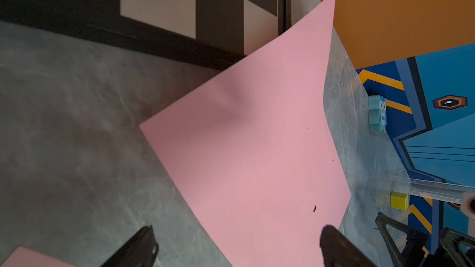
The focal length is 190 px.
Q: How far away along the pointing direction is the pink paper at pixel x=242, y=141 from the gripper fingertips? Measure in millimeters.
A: About 87 mm
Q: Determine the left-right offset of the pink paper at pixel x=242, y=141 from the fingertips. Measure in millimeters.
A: Right by 3 mm
